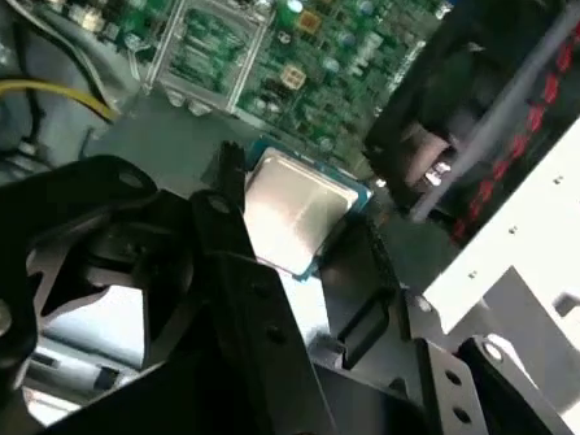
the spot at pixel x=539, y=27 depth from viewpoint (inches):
7
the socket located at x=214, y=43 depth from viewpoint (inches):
12
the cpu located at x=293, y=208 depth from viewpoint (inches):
6
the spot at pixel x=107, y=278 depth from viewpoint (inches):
4
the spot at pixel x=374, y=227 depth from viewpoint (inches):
6
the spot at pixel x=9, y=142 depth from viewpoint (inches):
13
